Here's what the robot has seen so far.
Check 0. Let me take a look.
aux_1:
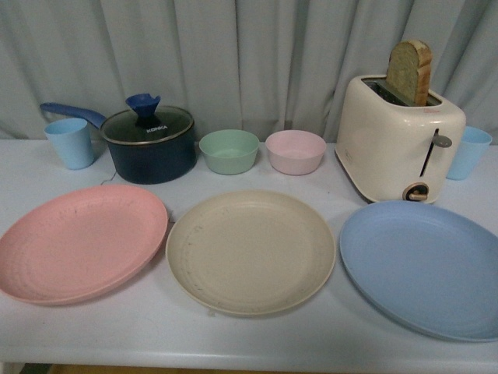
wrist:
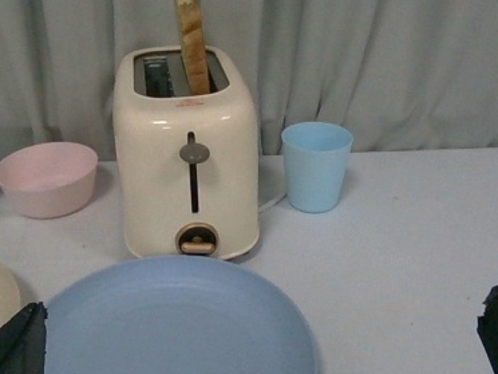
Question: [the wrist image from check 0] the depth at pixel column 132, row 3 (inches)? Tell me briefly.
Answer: 22.8 in.

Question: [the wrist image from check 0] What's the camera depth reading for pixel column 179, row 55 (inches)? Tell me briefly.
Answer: Maybe 23.3 in.

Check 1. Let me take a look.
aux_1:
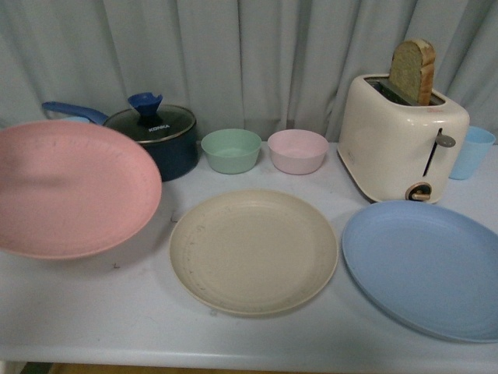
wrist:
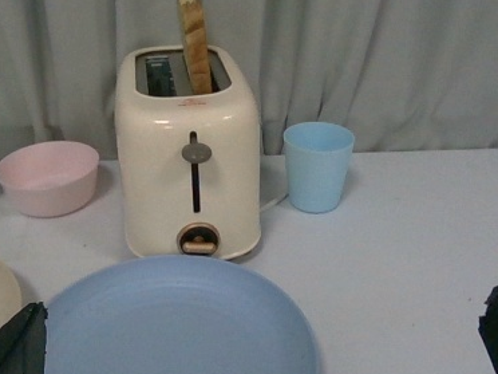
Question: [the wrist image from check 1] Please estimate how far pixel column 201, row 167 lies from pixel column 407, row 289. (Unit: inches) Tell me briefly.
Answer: Around 8.8 in, point to point.

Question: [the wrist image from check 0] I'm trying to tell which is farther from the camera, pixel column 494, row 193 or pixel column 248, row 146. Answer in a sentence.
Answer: Pixel column 494, row 193 sits farther back.

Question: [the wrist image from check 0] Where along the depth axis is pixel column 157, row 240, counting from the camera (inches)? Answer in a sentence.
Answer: It's roughly 19.3 in from the lens.

